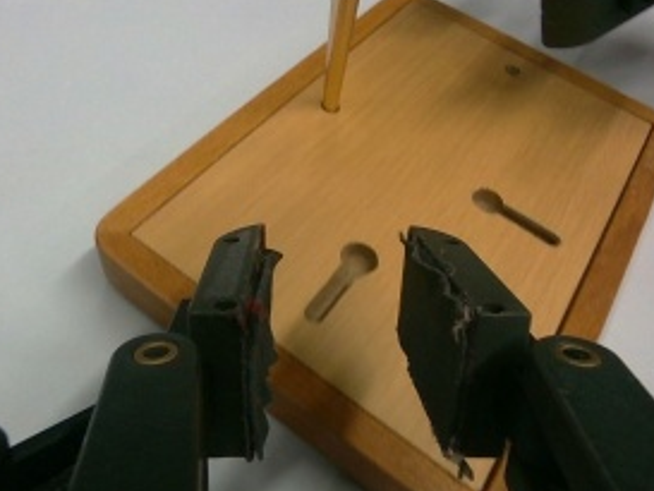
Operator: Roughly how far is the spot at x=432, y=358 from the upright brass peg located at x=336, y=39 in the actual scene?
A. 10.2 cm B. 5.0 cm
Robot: A
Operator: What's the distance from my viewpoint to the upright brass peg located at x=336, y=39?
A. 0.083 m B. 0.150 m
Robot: B
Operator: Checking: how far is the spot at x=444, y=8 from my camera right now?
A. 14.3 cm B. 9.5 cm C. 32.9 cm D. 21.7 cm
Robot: D
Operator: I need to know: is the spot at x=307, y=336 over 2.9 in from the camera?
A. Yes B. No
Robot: A
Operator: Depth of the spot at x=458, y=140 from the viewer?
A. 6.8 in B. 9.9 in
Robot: A
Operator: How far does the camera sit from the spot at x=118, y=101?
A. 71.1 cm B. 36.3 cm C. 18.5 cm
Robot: C
